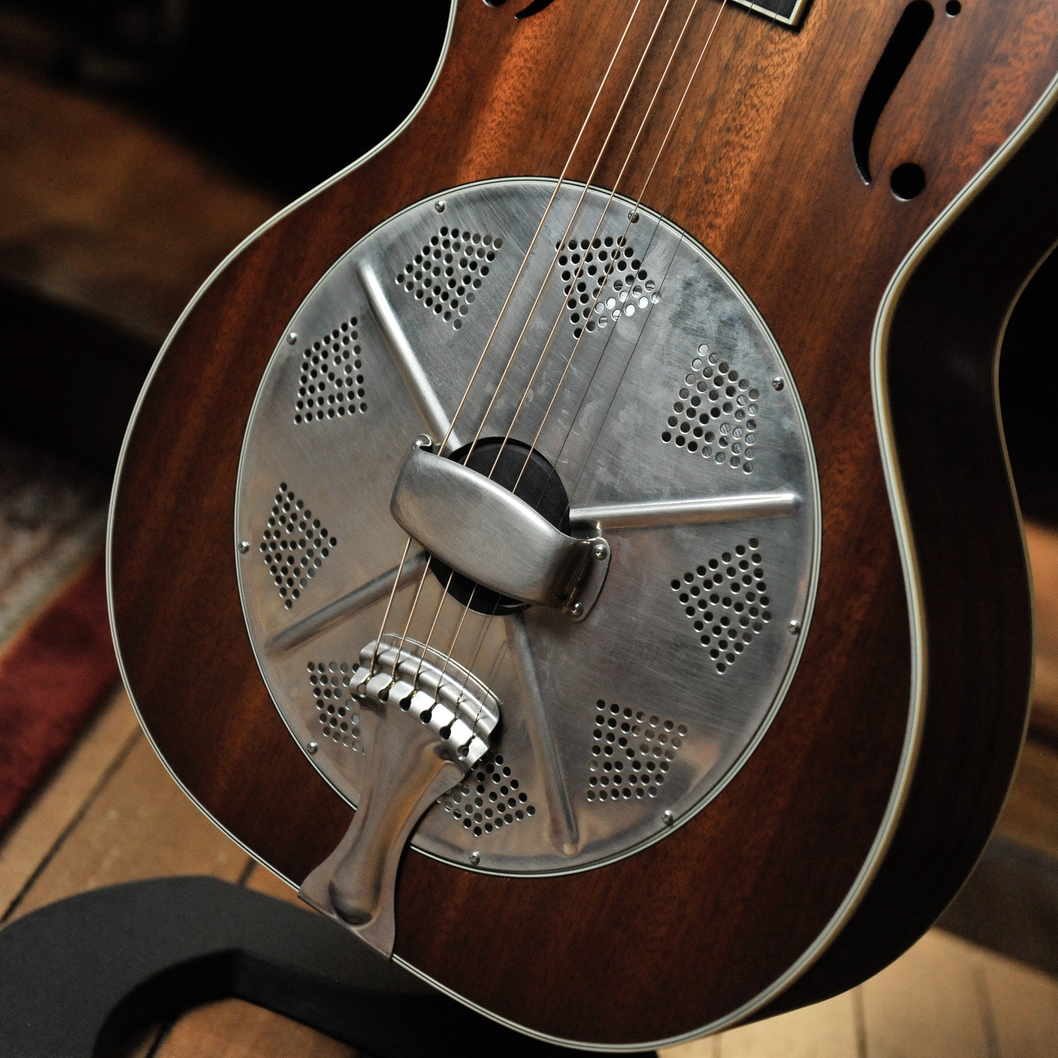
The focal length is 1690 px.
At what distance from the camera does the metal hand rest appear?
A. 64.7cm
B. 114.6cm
A
